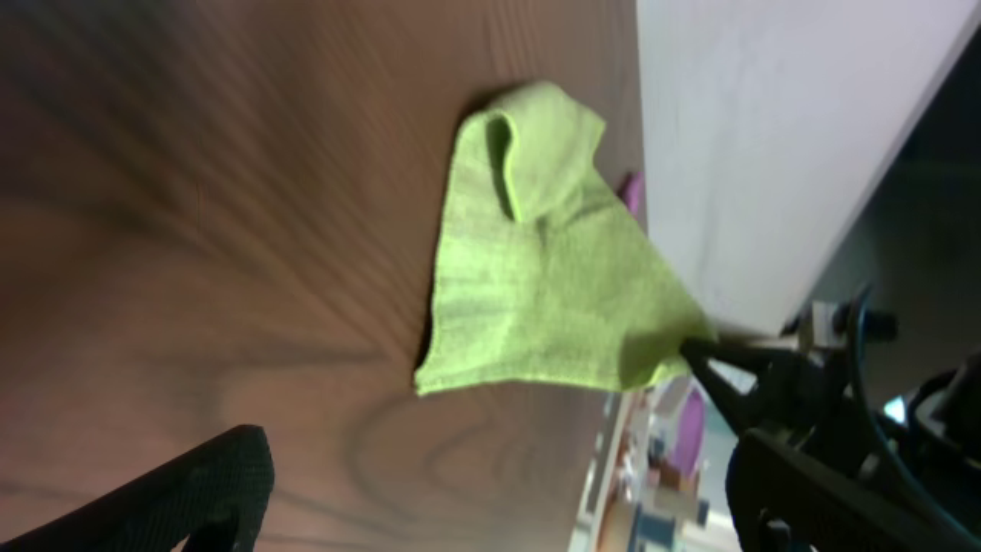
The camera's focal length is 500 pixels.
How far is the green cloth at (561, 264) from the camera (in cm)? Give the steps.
Real size ≈ 22.5 cm
Edge pixels: (559, 87), (563, 383)
Size in the image = √((563 - 559)² + (383 - 87)²) = 296 px
Depth = focal length × real size / size in the image = 500 × 22.5 / 296 = 38.0 cm
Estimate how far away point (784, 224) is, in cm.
100.2
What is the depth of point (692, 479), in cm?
191.3
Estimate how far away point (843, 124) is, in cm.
74.2
